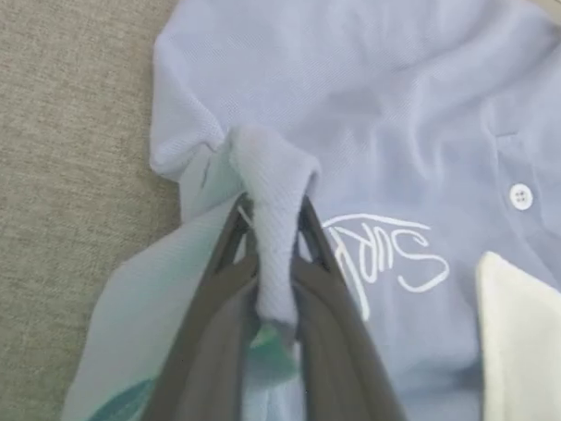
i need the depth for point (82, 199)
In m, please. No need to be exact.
It's about 0.15 meters away.
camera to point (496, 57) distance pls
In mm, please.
242 millimeters, roughly.
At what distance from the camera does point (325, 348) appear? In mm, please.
It's about 69 millimeters away.
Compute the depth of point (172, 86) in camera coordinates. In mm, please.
The depth is 159 millimeters.
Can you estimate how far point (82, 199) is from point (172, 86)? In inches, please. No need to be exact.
Roughly 2 inches.
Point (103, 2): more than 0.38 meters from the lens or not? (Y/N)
N
